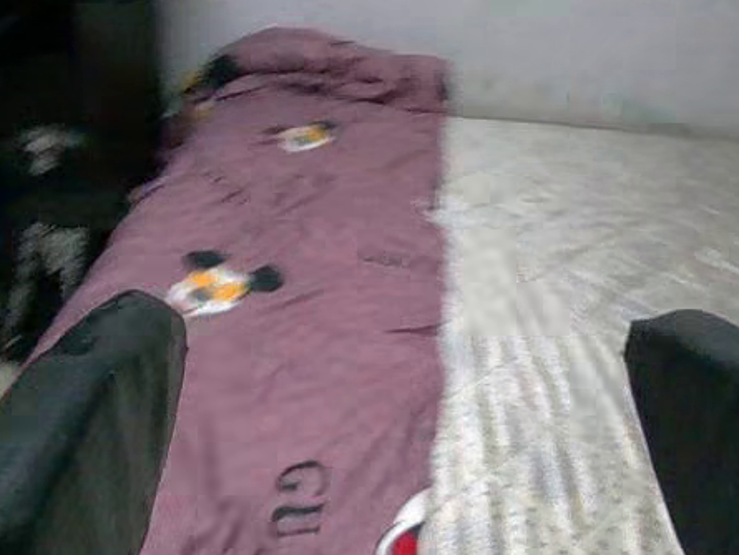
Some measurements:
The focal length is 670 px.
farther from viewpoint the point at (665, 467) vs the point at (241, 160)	point at (241, 160)
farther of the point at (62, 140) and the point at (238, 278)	point at (62, 140)
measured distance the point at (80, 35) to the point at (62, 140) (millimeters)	190
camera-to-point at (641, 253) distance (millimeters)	976
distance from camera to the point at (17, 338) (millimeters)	1201
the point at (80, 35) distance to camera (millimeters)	1050
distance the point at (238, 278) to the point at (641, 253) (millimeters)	571
